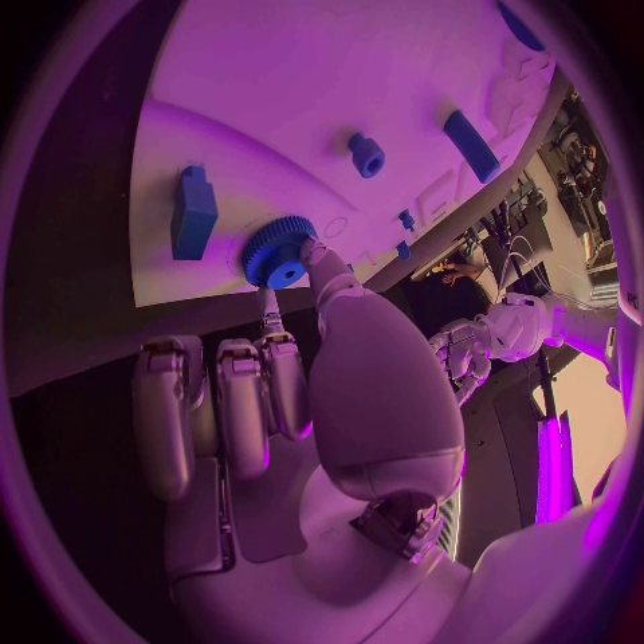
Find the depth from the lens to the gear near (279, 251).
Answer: 4.7 in.
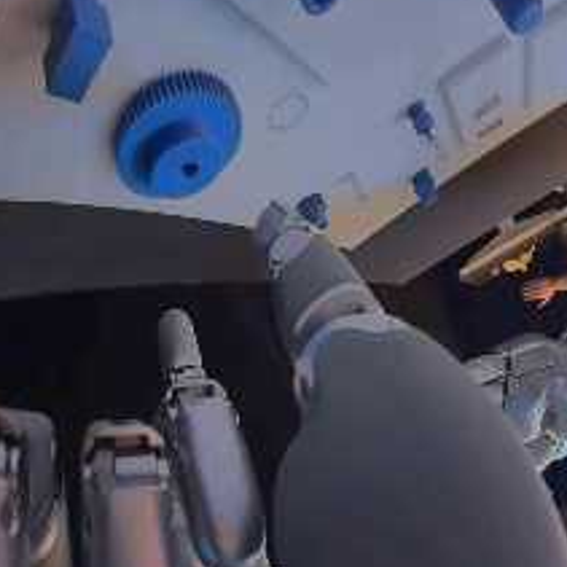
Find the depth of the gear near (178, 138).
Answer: 5.9 in.
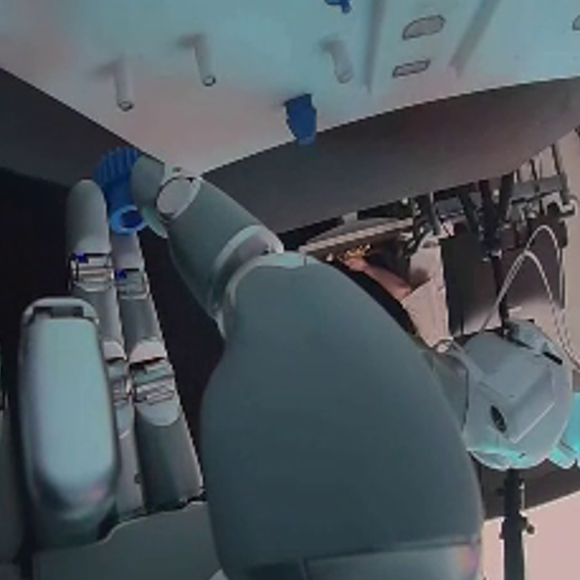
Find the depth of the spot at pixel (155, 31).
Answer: 5.0 in.
